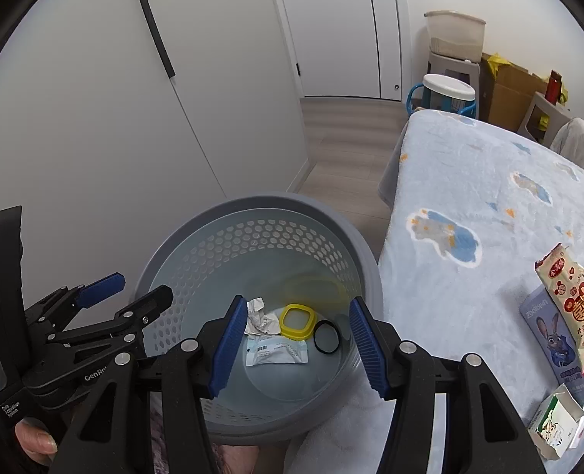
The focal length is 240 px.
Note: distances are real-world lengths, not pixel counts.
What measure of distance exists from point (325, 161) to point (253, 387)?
986 millimetres

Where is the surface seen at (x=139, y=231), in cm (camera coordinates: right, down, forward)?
(-29.9, -1.2, 39.3)

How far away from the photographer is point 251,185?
0.699 meters

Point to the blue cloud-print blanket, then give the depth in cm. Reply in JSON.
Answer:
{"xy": [489, 214], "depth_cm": 20.7}

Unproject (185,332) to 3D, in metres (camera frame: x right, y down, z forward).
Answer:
(-0.147, 0.130, 0.279)

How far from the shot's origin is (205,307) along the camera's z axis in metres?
0.329

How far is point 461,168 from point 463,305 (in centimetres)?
20.8

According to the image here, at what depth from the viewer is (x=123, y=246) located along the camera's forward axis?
1.192 feet

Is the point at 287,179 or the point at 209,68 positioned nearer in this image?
the point at 209,68

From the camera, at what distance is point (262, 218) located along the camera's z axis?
29.5cm

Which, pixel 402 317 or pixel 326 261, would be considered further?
pixel 326 261

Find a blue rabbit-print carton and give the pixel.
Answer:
(555,341)

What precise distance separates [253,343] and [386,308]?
28.3cm

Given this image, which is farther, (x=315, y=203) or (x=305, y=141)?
(x=305, y=141)

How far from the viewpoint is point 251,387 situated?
1.150 ft

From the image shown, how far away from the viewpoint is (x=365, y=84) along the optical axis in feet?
4.623

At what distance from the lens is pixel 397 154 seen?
17.72 inches

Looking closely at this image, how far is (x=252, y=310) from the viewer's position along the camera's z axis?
0.379m

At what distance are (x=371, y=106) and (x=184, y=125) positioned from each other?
4.760ft
